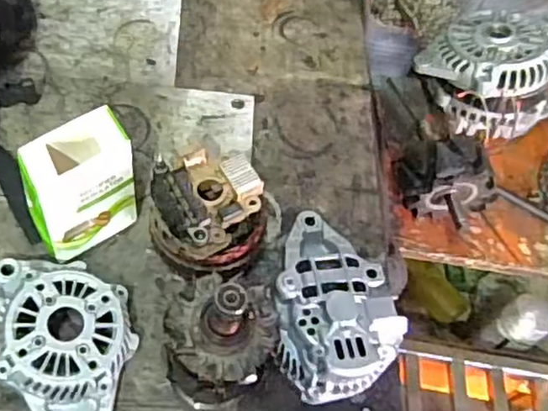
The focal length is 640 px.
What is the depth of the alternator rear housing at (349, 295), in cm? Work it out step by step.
Edges: (317, 212), (317, 406)
True size ≈ 17.6 cm
Size in pixels = 406 - 212 = 194 px
Depth = focal length × true size / size in pixels = 640 × 17.6 / 194 = 58.1 cm
